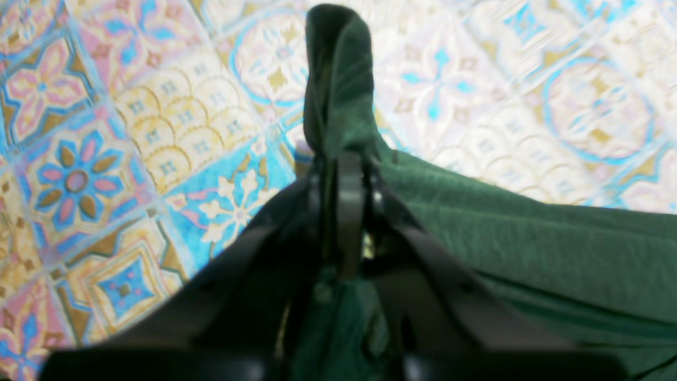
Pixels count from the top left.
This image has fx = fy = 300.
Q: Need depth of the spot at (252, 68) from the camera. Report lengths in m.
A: 0.24
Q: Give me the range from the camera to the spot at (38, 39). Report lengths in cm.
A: 25
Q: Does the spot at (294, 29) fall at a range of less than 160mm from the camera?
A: nope
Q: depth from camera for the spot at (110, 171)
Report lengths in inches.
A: 9
